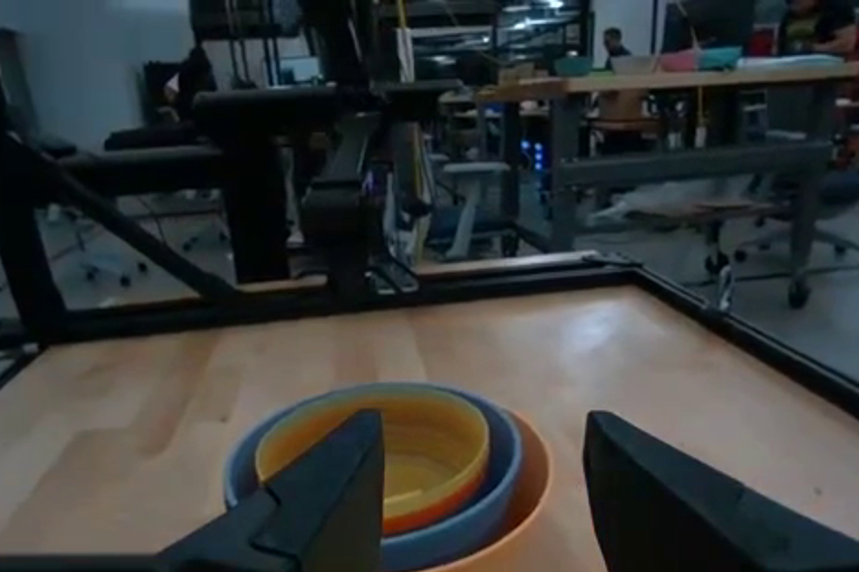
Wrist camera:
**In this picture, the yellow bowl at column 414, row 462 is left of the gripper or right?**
Confirmed: left.

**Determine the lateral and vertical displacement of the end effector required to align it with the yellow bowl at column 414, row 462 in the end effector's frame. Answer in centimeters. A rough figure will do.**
You'd move 1 cm to the left and 13 cm down.

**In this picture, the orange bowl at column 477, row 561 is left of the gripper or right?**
Confirmed: right.

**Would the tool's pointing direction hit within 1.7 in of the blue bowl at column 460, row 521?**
no

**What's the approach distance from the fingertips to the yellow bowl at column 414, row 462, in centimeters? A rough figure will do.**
20 cm in the pointing direction.

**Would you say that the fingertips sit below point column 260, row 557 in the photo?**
No.

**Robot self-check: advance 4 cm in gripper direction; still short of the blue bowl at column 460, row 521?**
yes

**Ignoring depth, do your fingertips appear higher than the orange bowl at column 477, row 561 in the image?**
Yes.

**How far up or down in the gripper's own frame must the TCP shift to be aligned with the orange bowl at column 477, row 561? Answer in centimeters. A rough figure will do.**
For the arm to point straight at the orange bowl at column 477, row 561, its up/down shift in the gripper's own frame is 12 cm down.

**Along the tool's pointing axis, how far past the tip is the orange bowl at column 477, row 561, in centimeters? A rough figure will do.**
Looks like 10 cm.

